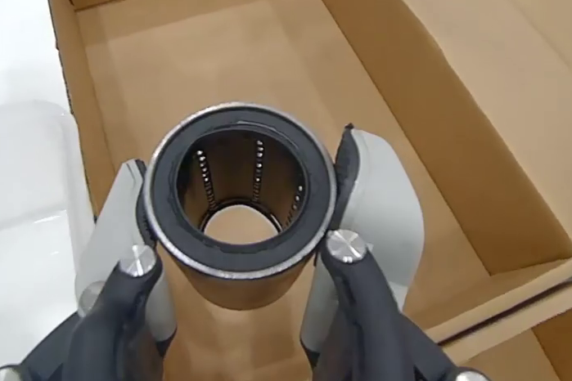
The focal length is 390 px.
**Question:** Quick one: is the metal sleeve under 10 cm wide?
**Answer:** Yes.

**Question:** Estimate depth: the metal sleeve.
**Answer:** Its depth is about 9.5 cm.

